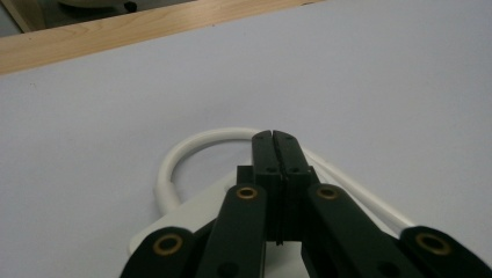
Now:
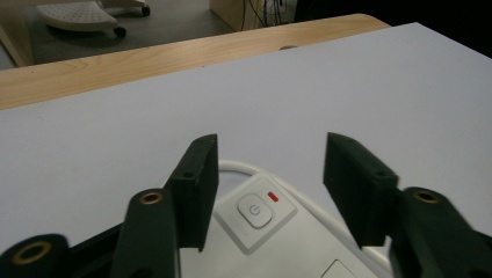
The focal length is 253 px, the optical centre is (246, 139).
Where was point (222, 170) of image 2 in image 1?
[236, 139]
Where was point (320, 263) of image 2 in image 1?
hidden
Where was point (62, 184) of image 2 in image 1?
[57, 156]
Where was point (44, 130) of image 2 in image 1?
[39, 98]
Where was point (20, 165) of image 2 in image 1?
[12, 135]
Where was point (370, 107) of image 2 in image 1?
[409, 66]
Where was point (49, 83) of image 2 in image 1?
[47, 51]
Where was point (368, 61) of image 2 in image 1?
[405, 15]
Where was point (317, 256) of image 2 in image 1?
hidden
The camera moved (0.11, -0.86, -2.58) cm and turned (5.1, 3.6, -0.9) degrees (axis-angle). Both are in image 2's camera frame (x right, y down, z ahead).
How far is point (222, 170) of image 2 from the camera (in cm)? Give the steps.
Same point in image 1: (236, 139)
Lens distortion: small
Corrected for the turn = (236, 139) rotated by (-5.1, -3.6, 0.9) degrees = (220, 161)
Parallax in y = 161 - 170 = -9 px, too small to triangulate
Depth by eye ≈ 17.7 cm
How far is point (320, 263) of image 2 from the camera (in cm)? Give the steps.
Same point in image 1: hidden, so can't triangulate
Depth by eye ≈ 12.1 cm
